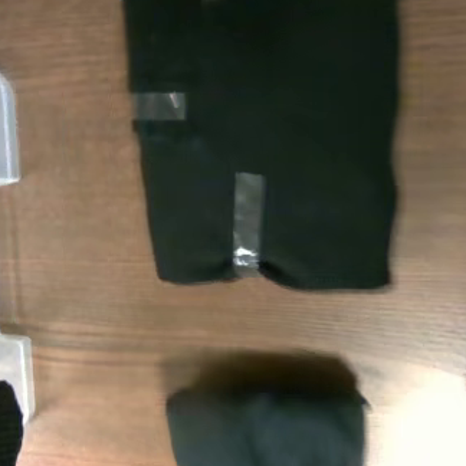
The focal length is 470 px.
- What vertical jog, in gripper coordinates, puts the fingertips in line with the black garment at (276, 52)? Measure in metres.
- up 0.059 m
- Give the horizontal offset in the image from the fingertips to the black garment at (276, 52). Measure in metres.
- right 0.015 m
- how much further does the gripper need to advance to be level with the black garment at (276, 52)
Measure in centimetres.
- about 15.4 cm
